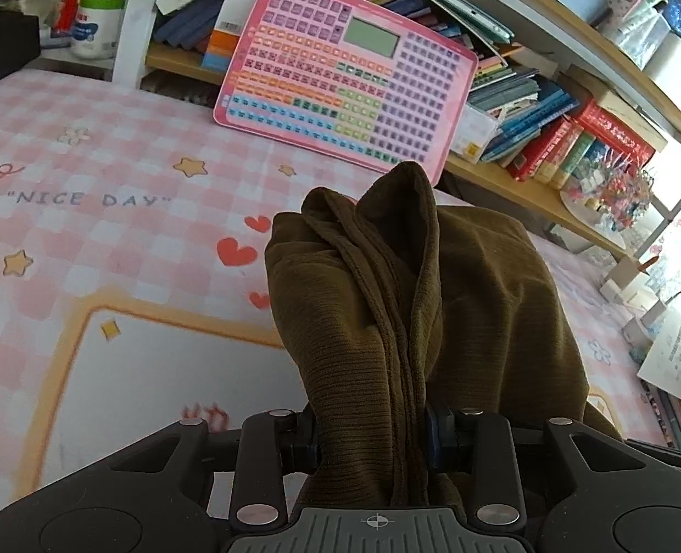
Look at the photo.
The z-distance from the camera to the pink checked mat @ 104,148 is 13.9 inches.
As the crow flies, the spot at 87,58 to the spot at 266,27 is 11.8 inches.
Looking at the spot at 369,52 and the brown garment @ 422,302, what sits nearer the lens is the brown garment @ 422,302.
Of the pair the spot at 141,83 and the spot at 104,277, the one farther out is the spot at 141,83.
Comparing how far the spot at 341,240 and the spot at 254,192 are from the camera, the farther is the spot at 254,192.
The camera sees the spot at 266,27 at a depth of 17.0 inches.
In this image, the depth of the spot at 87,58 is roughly 18.7 inches.
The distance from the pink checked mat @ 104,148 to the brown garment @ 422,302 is 14.8 inches.
